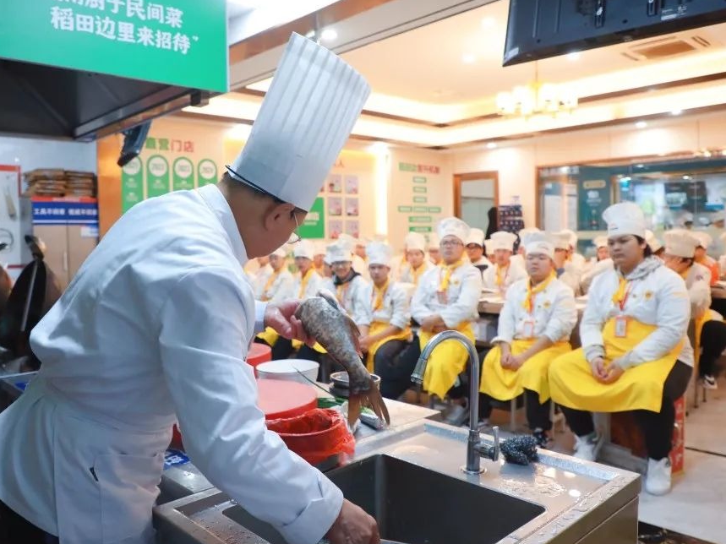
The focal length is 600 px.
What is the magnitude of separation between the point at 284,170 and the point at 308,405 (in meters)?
0.70

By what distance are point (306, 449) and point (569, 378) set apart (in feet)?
8.43

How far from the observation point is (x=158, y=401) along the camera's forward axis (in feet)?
3.68

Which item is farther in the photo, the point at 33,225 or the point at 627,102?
the point at 627,102

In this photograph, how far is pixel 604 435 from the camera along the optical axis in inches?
144

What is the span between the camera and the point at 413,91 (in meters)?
8.34

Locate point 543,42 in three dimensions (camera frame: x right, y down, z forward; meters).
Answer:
(0.72, -0.92, 2.39)

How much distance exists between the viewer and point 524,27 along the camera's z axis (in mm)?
2455

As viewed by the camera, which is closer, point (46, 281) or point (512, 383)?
point (46, 281)

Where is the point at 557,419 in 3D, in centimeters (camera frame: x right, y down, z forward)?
(142, 108, 444)

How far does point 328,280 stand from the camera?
239 inches

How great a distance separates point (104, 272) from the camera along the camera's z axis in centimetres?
104

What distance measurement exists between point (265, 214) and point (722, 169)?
8.89 meters

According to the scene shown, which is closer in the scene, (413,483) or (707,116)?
(413,483)

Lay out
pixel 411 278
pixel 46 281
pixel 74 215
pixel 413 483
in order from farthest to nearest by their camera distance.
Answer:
pixel 411 278 → pixel 74 215 → pixel 46 281 → pixel 413 483

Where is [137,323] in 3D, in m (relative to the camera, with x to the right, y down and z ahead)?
(-0.39, 0.09, 1.02)

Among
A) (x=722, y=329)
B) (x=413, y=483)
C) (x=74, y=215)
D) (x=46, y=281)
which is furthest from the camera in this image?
(x=74, y=215)

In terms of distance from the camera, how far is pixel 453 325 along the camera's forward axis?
4.55m

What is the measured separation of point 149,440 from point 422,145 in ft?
30.8

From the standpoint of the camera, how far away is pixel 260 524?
1.31 meters

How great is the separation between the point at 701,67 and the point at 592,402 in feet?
18.2

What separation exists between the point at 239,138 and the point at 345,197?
6.83 feet

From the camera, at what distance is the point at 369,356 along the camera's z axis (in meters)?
4.88
